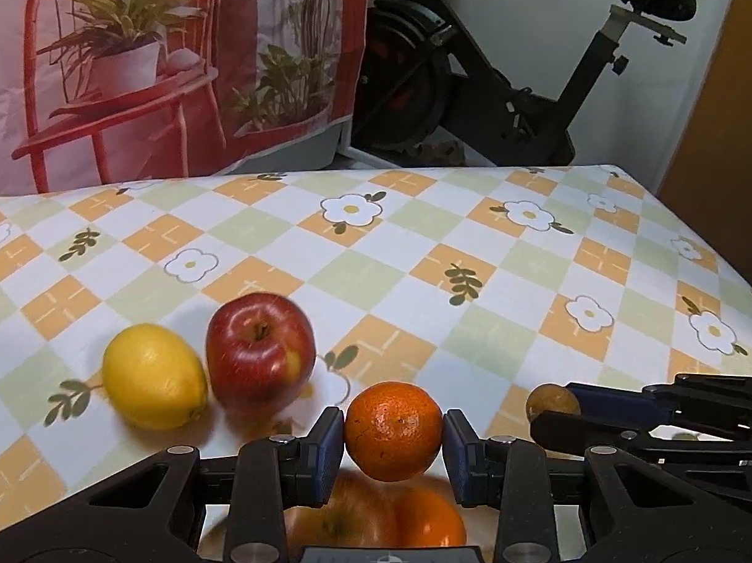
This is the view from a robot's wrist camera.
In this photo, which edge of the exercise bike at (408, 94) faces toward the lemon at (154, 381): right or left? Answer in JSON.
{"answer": "left"}
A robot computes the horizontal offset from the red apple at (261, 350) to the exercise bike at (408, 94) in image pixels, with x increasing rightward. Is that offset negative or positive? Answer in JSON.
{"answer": "positive"}
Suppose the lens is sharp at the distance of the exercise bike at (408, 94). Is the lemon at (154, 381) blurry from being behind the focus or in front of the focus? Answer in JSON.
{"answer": "in front of the focus"}
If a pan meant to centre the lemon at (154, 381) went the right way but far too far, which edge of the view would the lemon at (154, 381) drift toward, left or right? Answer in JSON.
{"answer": "right"}
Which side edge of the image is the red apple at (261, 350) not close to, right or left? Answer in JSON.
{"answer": "right"}
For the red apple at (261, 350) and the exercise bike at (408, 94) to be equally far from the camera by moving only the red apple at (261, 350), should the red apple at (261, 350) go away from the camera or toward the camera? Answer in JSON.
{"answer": "away from the camera"}
